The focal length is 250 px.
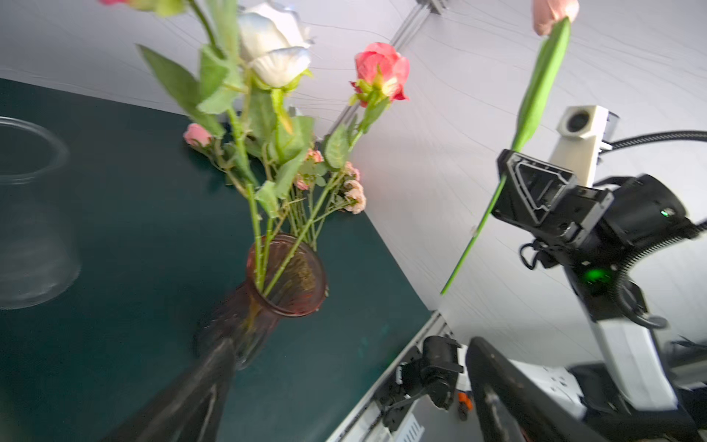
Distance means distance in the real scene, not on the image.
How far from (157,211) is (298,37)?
41.0 centimetres

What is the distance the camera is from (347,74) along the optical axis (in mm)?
830

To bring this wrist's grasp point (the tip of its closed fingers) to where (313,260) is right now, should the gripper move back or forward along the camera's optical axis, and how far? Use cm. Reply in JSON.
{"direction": "forward", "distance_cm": 22.2}

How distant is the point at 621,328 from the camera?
0.320m

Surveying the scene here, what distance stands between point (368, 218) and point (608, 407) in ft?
2.136

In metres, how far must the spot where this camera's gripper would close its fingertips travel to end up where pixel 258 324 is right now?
0.230

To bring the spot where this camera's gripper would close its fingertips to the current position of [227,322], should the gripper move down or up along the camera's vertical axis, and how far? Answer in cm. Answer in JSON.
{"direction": "down", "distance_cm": 7.6}

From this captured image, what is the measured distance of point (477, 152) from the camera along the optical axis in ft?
2.336

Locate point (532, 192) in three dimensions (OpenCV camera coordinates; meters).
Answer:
(0.189, -0.019, 0.255)

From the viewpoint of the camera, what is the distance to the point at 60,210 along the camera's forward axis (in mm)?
355

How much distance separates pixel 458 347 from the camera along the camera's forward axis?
48.5 cm

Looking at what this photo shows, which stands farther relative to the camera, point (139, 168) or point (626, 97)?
point (626, 97)

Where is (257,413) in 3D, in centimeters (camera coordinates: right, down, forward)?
(-13.4, 27.5, 36.3)

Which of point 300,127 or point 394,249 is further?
point 394,249

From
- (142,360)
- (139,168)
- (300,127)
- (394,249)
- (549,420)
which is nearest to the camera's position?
(549,420)

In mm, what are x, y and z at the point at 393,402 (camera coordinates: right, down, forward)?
(89, 353, 493)

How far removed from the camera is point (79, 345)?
29.3 centimetres

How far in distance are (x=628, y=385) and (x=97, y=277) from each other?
0.775m

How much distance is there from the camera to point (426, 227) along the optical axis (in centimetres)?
81.4

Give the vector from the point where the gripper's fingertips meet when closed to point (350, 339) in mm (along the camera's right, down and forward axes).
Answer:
(5, 206, 444)

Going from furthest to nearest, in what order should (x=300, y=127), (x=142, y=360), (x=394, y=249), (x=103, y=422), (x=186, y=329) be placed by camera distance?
1. (x=394, y=249)
2. (x=186, y=329)
3. (x=142, y=360)
4. (x=103, y=422)
5. (x=300, y=127)

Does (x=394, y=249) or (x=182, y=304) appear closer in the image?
(x=182, y=304)

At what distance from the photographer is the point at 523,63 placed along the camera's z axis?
2.094 feet

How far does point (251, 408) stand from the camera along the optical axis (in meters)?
0.361

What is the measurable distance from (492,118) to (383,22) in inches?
16.69

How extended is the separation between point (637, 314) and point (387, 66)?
0.407 metres

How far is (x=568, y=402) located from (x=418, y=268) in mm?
462
